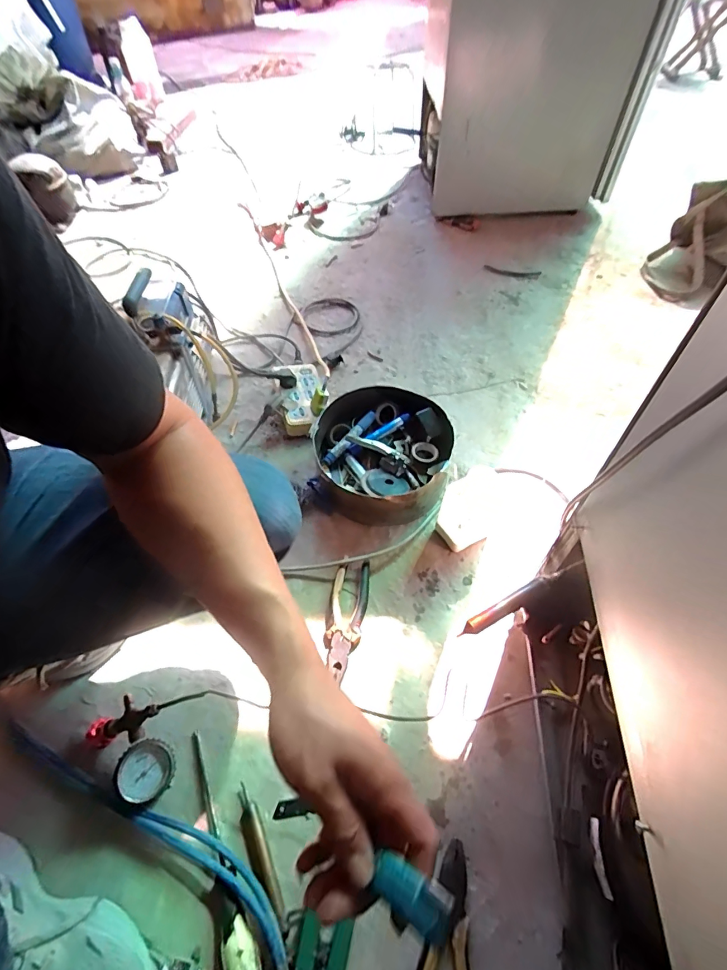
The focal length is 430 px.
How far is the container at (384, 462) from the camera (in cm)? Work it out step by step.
Edge pixels: (312, 441), (455, 441)
Real size across the line of sight ~ 25.5 cm
Size in the image = 455 - 312 = 143 px
Depth = focal length * real size / size in the image = 430 * 25.5 / 143 = 76.7 cm
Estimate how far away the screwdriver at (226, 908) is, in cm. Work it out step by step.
Edge pixels: (196, 730), (225, 969)
Real size across the line of sight ~ 27.3 cm
Size in the image = sqrt((225 - 196)**2 + (969 - 730)**2) = 241 px
Depth = focal length * real size / size in the image = 430 * 27.3 / 241 = 48.7 cm
